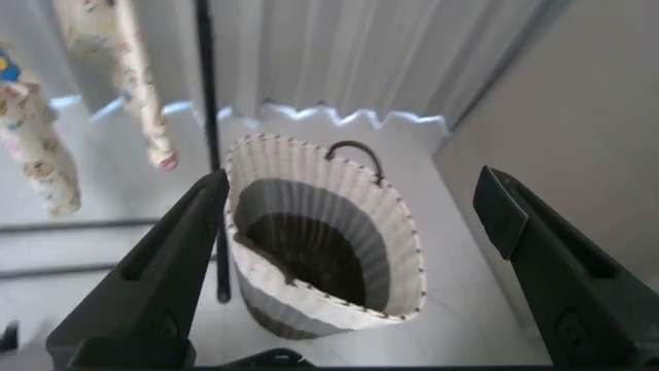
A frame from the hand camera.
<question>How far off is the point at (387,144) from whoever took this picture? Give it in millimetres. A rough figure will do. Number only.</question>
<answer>1478</answer>
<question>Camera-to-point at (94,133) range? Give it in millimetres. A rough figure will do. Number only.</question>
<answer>1176</answer>
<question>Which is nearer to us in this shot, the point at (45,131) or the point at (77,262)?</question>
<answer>point at (45,131)</answer>
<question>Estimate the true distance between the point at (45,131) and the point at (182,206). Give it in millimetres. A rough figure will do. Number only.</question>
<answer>552</answer>
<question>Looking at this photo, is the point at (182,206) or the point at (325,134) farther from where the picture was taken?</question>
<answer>point at (325,134)</answer>
